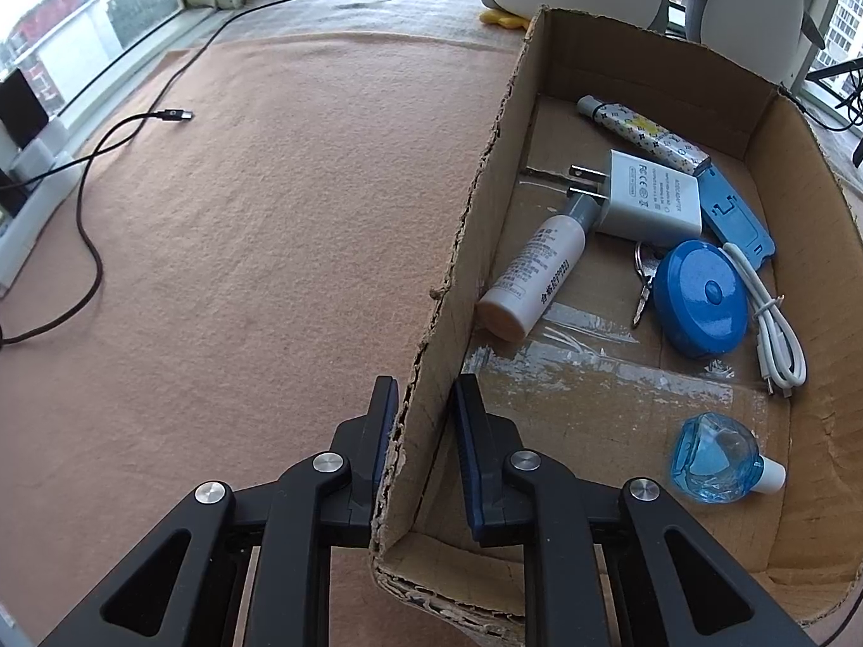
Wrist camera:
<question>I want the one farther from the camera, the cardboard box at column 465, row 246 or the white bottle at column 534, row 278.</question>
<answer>white bottle</answer>
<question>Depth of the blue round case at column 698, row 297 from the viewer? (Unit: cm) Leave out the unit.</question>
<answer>12.6</answer>
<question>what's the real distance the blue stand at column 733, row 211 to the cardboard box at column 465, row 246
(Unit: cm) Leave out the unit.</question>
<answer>16.7</answer>
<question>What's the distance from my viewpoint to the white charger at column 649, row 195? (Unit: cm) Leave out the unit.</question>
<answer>14.4</answer>
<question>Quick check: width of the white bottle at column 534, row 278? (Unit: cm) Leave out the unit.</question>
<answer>2.0</answer>
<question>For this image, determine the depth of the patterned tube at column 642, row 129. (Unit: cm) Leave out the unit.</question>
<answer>17.2</answer>
